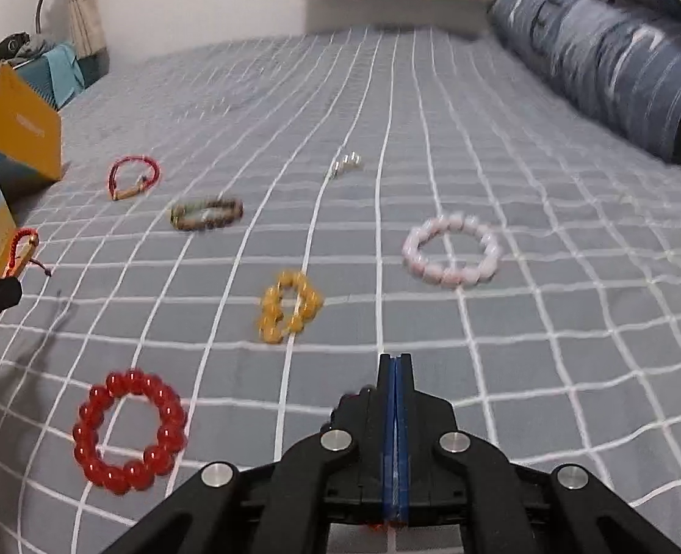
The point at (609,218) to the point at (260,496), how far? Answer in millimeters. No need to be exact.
332 millimetres

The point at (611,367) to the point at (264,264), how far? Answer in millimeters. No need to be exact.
232 millimetres

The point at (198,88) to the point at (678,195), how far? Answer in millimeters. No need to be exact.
997 millimetres

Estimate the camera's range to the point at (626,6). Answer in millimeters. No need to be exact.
391 millimetres

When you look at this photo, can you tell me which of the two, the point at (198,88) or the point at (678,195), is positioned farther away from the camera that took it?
the point at (198,88)

